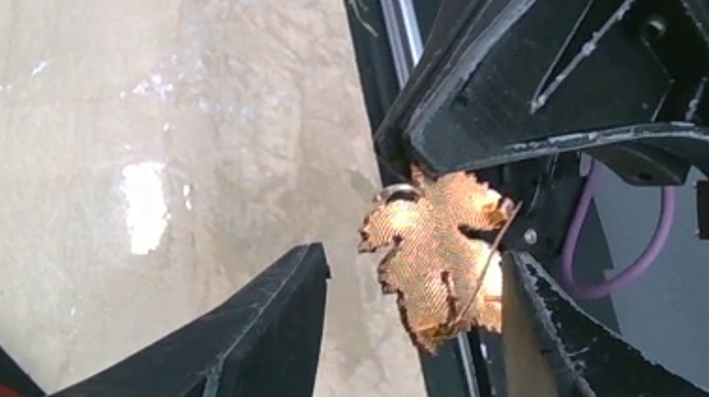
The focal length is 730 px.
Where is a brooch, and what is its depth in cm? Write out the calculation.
Position in the image: (436, 249)
Edges: (422, 350), (444, 175)
Span in the image = √((444 − 422)² + (350 − 175)²) = 176 px
Actual span ≈ 3.9 cm
Depth = focal length × actual span / span in the image = 730 × 3.9 / 176 = 16.2 cm
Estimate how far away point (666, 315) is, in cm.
51.4
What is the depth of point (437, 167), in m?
0.157
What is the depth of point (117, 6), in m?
0.372
